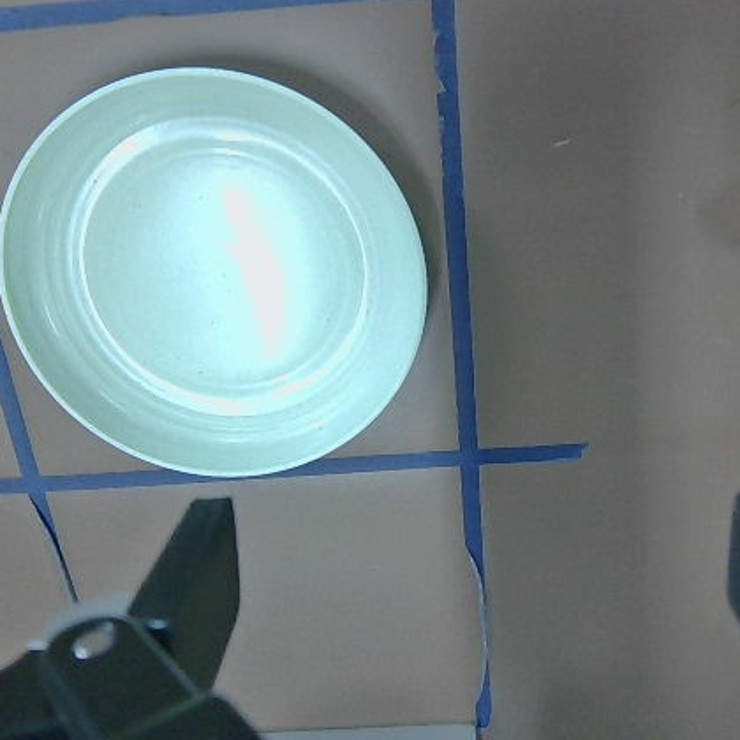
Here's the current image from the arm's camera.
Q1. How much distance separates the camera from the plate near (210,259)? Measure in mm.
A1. 394 mm, roughly.

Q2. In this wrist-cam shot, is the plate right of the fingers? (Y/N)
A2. N

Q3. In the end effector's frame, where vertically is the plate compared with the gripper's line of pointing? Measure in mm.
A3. Target offset 16 mm up.

